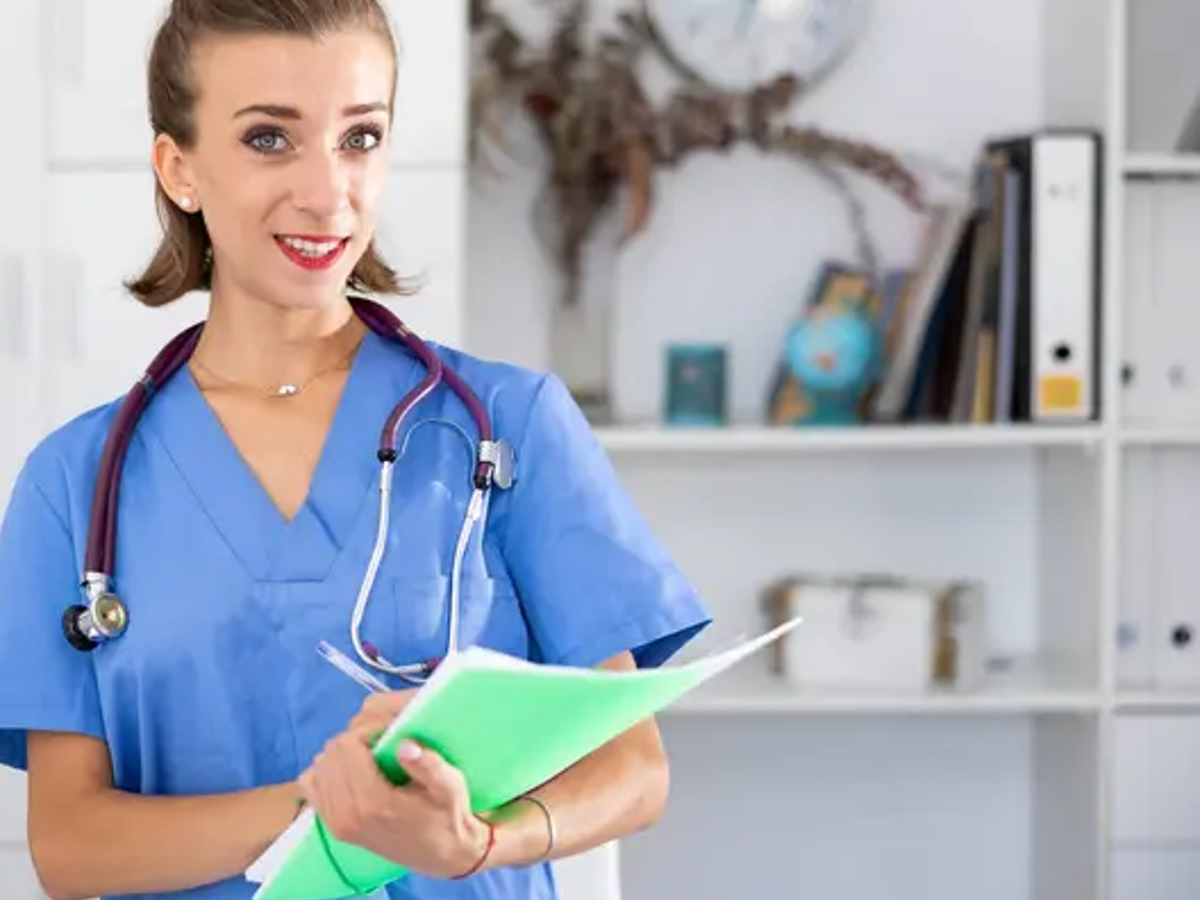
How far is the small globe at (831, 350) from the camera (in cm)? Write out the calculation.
Edge pixels: (783, 348), (879, 348)
Real size ≈ 12.8 cm
Size in pixels = 879 - 783 = 96 px
Focal length ≈ 2200 px
Distance = focal length · real size / size in pixels = 2200 · 12.8 / 96 = 293.3 cm
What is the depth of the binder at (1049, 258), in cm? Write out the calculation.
Edge pixels: (1042, 130), (1042, 422)
Real size ≈ 38.2 cm
Size in pixels = 422 - 130 = 292 px
Distance = focal length · real size / size in pixels = 2200 · 38.2 / 292 = 287.8 cm
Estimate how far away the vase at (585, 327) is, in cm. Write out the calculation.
Edge pixels: (607, 209), (599, 423)
Real size ≈ 29.4 cm
Size in pixels = √((607 - 599)² + (423 - 209)²) = 214 px
Distance = focal length · real size / size in pixels = 2200 · 29.4 / 214 = 302.2 cm
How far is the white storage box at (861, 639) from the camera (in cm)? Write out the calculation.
Edge pixels: (770, 618), (984, 618)
Real size ≈ 28.7 cm
Size in pixels = 984 - 770 = 214 px
Distance = focal length · real size / size in pixels = 2200 · 28.7 / 214 = 295.0 cm
